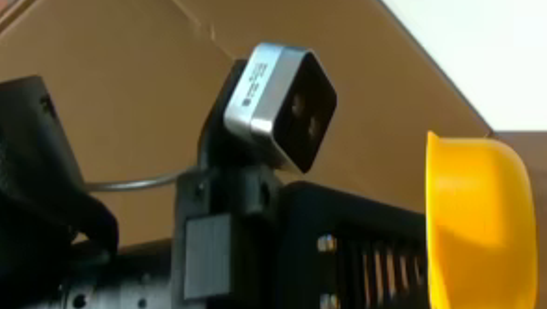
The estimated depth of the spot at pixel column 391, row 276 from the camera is 206 mm.
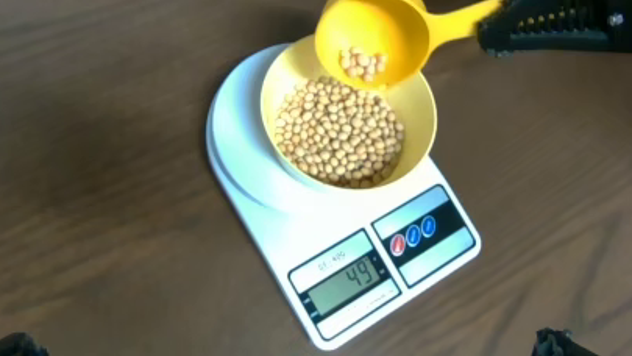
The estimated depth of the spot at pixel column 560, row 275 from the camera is 414 mm.
